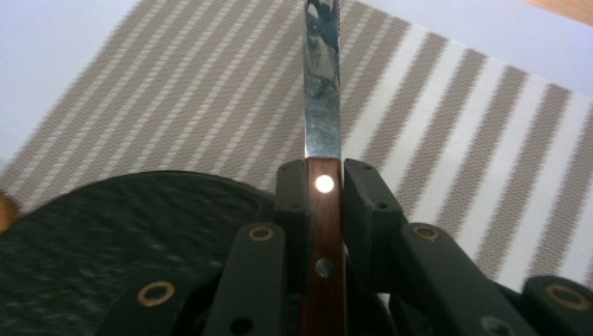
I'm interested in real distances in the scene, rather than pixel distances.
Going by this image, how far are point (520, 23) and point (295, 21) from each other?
12.8 cm

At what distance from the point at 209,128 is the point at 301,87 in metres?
0.054

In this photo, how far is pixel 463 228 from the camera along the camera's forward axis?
0.468ft

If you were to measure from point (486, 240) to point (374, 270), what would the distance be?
94 mm

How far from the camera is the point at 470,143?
0.153 metres

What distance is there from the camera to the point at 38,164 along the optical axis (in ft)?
0.528

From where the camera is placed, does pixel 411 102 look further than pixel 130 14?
No

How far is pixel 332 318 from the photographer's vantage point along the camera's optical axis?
0.084 metres

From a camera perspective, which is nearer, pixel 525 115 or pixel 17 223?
pixel 17 223

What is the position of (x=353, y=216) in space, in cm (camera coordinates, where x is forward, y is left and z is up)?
(8.5, -1.6, -1.4)

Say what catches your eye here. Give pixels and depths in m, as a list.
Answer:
- knife (322, 105): 0.099 m
- striped mat (448, 119): 0.157 m

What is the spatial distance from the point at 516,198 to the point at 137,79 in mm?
208

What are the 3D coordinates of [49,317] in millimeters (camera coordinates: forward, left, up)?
(126, 103, -62)

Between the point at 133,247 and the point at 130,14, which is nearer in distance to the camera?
the point at 133,247

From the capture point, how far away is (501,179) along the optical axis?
14.8 cm

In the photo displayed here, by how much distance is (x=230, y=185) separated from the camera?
129 millimetres

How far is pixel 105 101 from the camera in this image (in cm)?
16.9

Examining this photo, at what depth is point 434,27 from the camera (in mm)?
172
